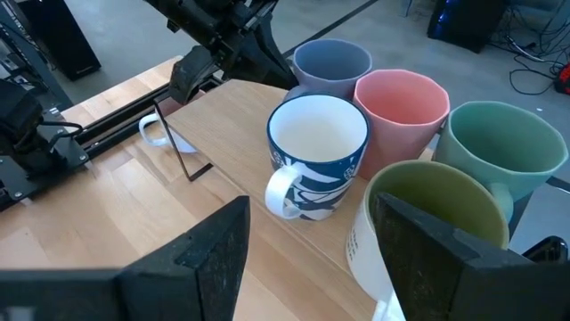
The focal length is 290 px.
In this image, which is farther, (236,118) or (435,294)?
(236,118)

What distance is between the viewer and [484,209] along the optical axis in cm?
20.9

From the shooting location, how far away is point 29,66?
5.471 ft

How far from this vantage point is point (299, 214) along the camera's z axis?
0.894ft

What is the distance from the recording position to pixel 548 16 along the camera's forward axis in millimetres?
2235

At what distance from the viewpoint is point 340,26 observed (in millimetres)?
2621

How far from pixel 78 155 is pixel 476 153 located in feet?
2.013

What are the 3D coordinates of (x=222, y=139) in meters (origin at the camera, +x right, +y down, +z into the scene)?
(-0.080, -0.027, 0.376)

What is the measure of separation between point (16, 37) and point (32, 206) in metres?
1.386

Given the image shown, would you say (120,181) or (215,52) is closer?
(215,52)

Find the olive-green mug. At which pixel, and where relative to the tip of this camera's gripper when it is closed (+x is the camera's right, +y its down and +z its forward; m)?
[454, 196], offset (0.124, 0.010, 0.120)

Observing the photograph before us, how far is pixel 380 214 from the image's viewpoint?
0.100 m

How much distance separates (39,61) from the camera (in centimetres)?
145.4

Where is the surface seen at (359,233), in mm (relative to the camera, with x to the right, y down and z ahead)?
(56, 54, 216)

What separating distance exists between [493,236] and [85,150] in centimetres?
62.9

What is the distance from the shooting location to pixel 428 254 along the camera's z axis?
0.074 metres

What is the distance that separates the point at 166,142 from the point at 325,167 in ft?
1.454

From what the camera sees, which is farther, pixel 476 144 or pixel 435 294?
pixel 476 144
